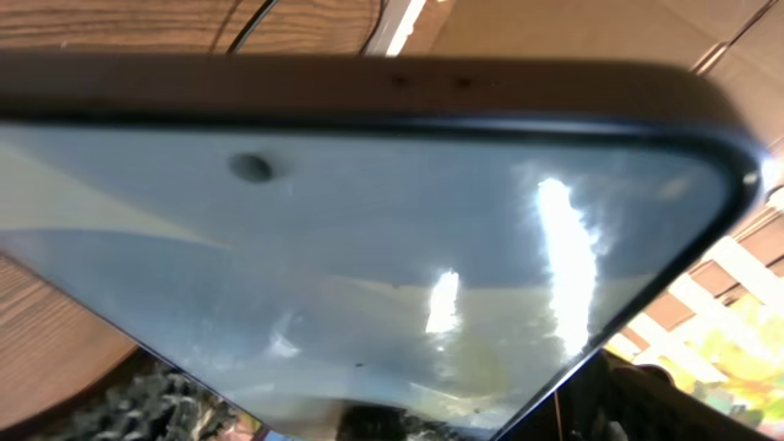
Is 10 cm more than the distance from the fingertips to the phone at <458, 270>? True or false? true
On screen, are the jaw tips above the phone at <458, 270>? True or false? false
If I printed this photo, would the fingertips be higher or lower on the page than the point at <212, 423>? higher
